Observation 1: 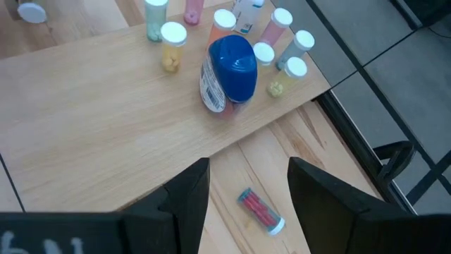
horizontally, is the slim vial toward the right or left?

Right.

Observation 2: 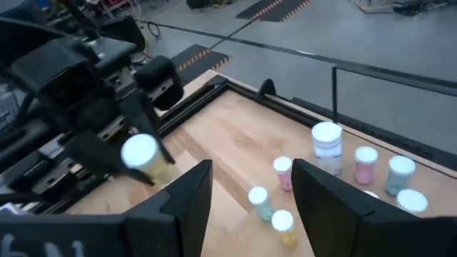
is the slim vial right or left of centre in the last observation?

Right.

